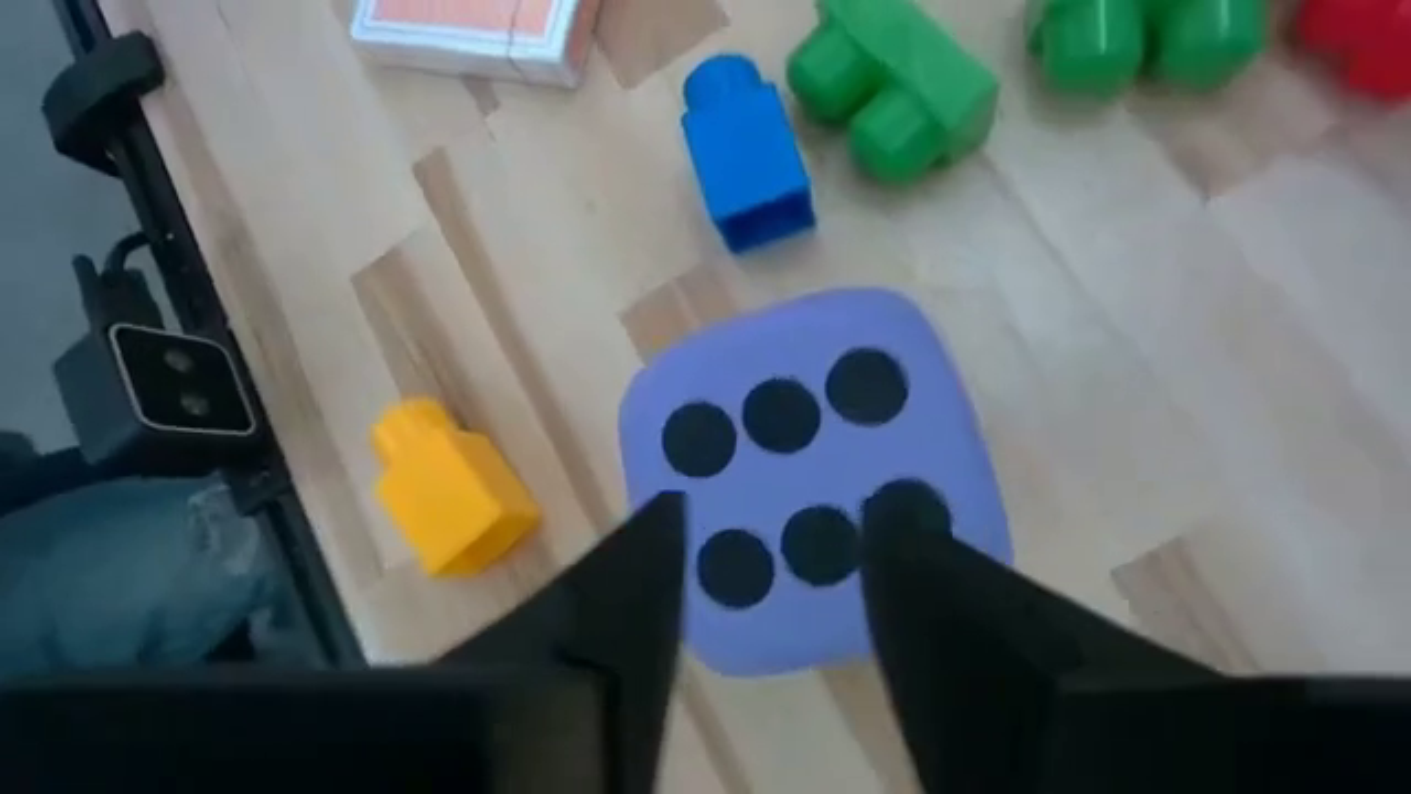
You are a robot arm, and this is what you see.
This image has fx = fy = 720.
If crop_x is updated from the purple die near (812,473)'s center x to the yellow brick near (448,486)'s center x, does the crop move toward the right or left?
Options: right | left
=> left
To line the purple die near (812,473) up vertically with the yellow brick near (448,486) in the picture, must the purple die near (812,473) slide to the right?
Options: no | yes
=> no
